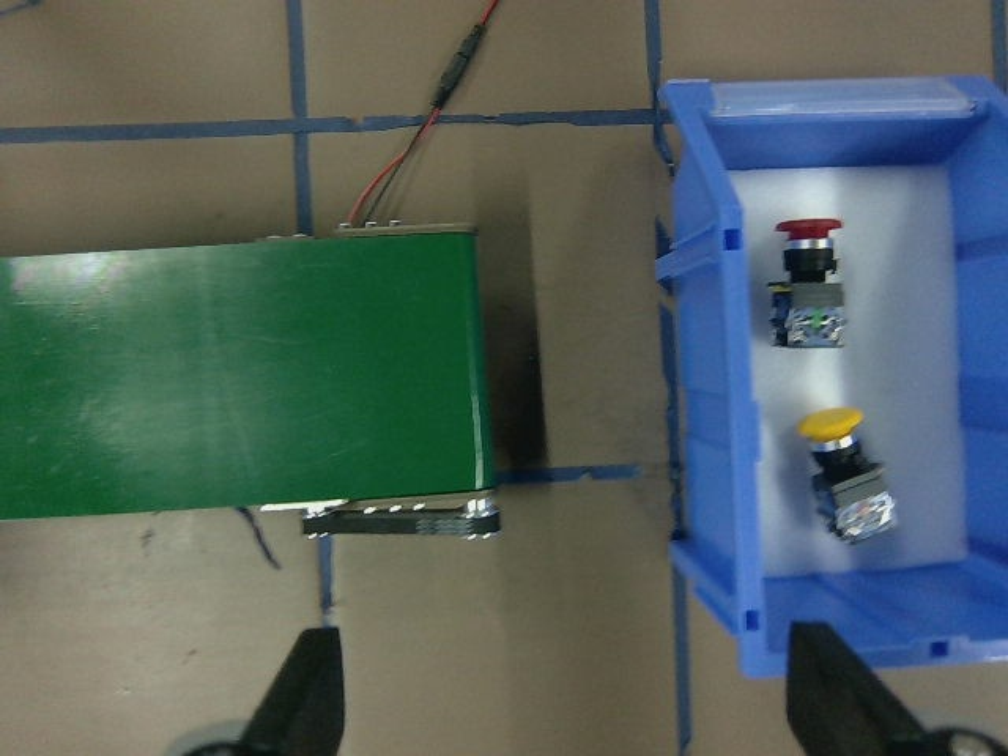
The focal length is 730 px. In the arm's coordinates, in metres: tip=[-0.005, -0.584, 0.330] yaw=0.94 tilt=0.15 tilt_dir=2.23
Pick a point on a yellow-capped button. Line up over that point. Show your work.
Yellow-capped button: pixel (830, 424)
Where the gripper would land: (507, 482)
Gap right in the image ~ 0.194 m
Gap up in the image ~ 0.036 m
Image right, in the arm's axes = (cos(yaw), sin(yaw)) = (cos(0.94), sin(0.94)) = (0.590, 0.808)
Image up, in the arm's axes = (-sin(yaw), cos(yaw)) = (-0.808, 0.590)
Move = gap right * image right + gap up * image up = 0.194 * (0.590, 0.808) + 0.036 * (-0.808, 0.590) = (0.085, 0.178) m
Target = tip + move = (-0.005, -0.584) + (0.085, 0.178) = (0.080, -0.406) m
Distance to move = sqrt(0.085**2 + 0.178**2) = 0.197 m
Lined up before the move (within 0.02 m)? 0.197 >= 0.02, so no
